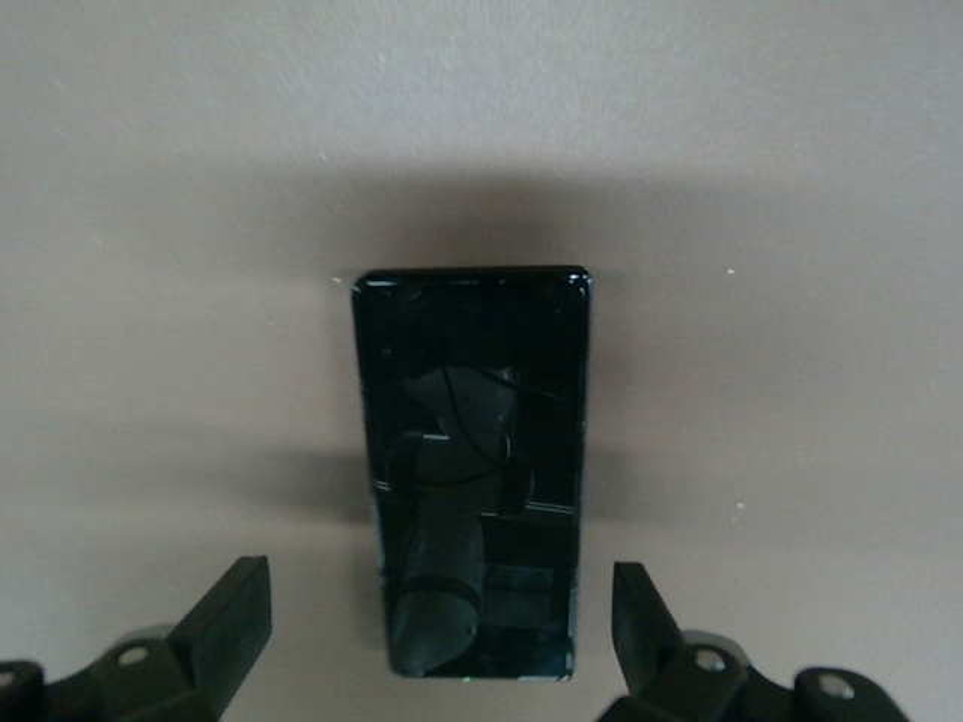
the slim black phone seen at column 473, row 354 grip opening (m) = 0.07
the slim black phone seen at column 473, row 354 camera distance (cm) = 17
